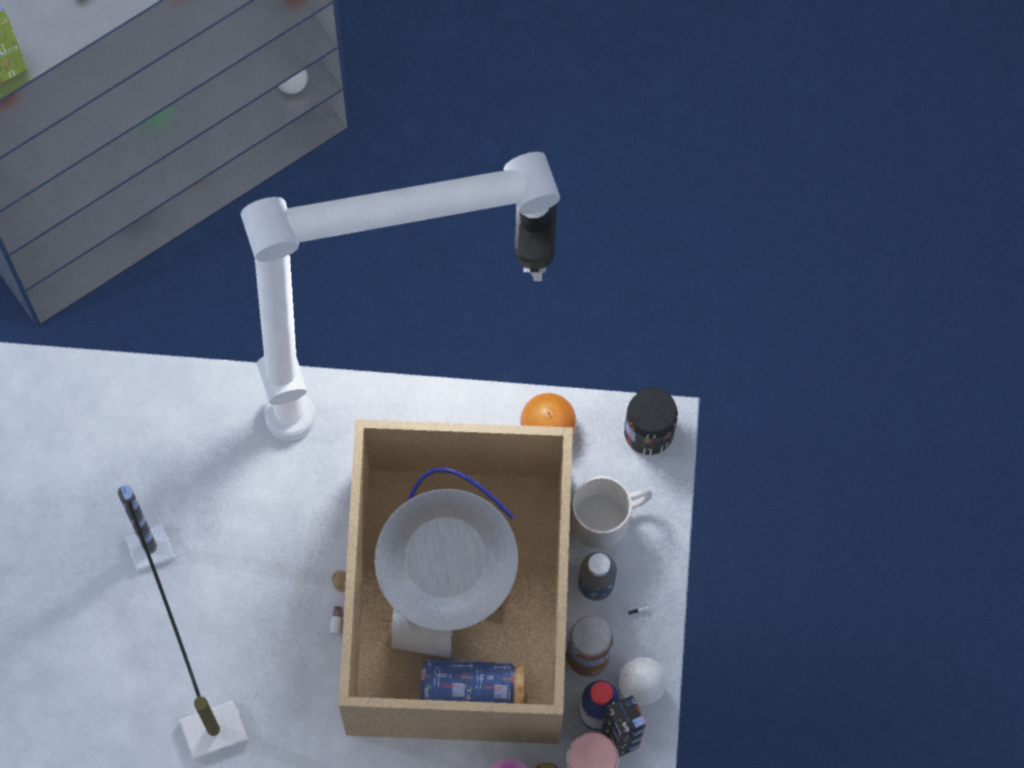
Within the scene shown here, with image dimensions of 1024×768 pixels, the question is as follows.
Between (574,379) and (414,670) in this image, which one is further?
(574,379)

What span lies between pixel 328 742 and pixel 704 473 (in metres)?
1.169

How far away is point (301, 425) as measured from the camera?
413.8 cm

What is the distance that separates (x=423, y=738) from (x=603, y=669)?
0.892 ft

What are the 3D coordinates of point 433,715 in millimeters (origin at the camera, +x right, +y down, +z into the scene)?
(-106, 448, 3871)

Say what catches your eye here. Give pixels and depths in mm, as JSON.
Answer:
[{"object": "plate", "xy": [446, 559], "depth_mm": 3966}, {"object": "bottle", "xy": [597, 576], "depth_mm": 4009}]

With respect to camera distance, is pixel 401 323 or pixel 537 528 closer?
pixel 537 528

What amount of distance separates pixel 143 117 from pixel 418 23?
0.802 meters

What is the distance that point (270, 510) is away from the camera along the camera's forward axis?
13.569 feet

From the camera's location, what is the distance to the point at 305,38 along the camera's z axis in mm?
4824

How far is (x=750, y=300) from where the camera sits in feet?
16.657

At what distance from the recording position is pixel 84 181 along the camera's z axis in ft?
15.562

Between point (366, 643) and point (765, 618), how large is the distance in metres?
1.048

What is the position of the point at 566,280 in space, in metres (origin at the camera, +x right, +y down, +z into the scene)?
(0.097, -0.184, 5.085)

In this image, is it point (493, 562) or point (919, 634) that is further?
point (919, 634)

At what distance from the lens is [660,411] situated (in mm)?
4070

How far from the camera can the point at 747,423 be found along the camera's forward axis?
5.009m

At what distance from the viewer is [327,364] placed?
5034mm
